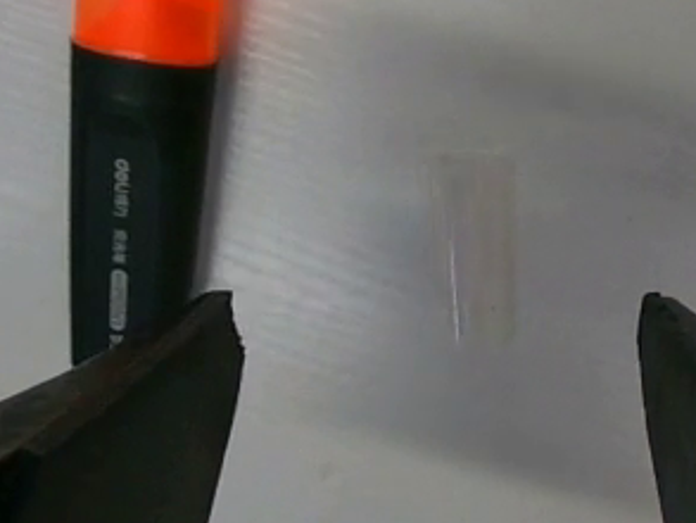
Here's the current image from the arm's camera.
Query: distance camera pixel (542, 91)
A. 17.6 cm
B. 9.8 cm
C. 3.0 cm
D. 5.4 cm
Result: A.
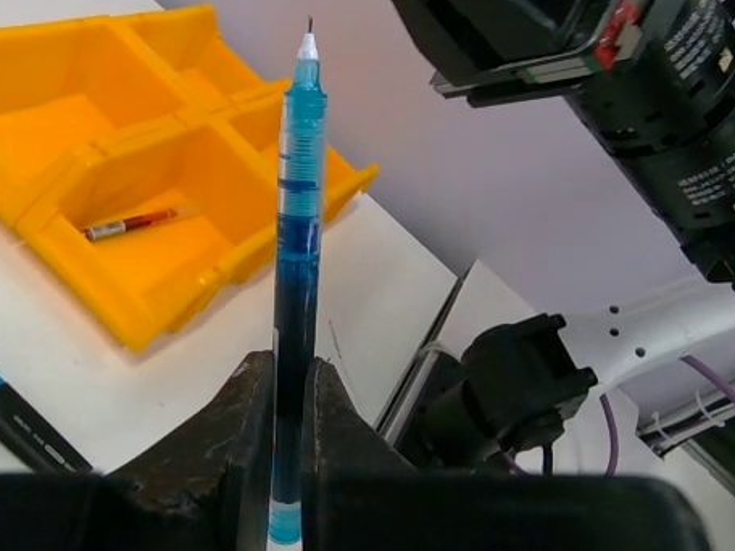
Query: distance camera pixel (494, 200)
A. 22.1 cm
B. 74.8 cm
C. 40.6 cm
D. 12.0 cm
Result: B.
